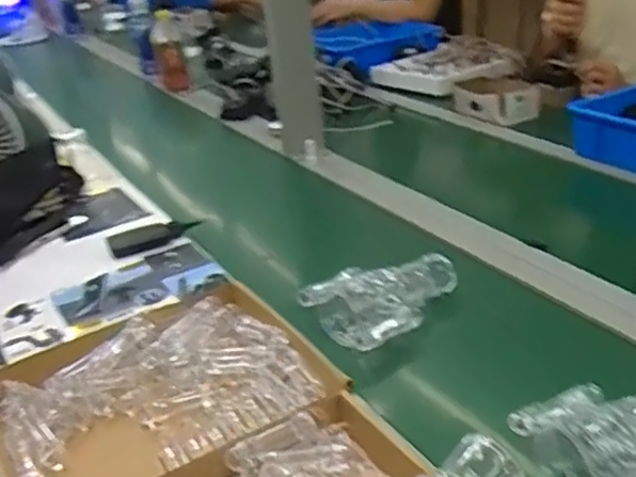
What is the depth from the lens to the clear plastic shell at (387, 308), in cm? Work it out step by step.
Opposite edges: (321, 326), (454, 266)
Physical size across the view ≈ 18.1 cm
Apparent size = √((454 − 321)² + (326 − 266)²) = 146 px
Focal length ≈ 700 px
Depth = focal length × physical size ÷ apparent size = 700 × 18.1 ÷ 146 = 86.8 cm
